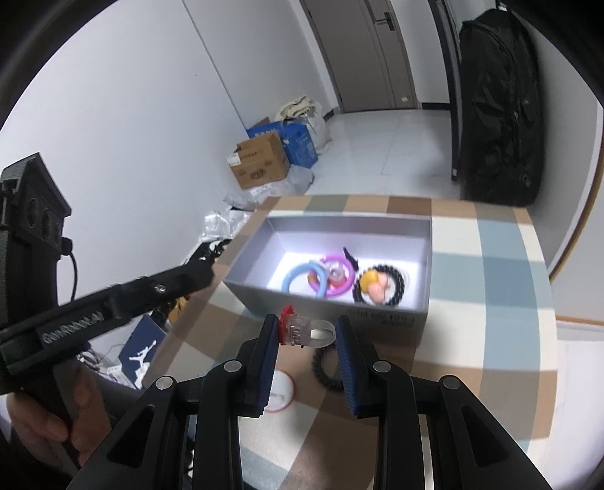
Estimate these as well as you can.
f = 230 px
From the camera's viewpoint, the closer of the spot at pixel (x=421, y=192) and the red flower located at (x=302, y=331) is the red flower located at (x=302, y=331).
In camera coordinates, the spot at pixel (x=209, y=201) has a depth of 109.7 cm.
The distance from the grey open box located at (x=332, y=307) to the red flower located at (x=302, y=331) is 5.1 cm.
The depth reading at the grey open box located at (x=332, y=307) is 16.7 cm.
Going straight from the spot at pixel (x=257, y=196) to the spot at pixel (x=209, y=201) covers 26.0 cm.
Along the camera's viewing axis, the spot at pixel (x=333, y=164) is 135.2 cm out.
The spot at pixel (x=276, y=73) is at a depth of 132.7 cm.
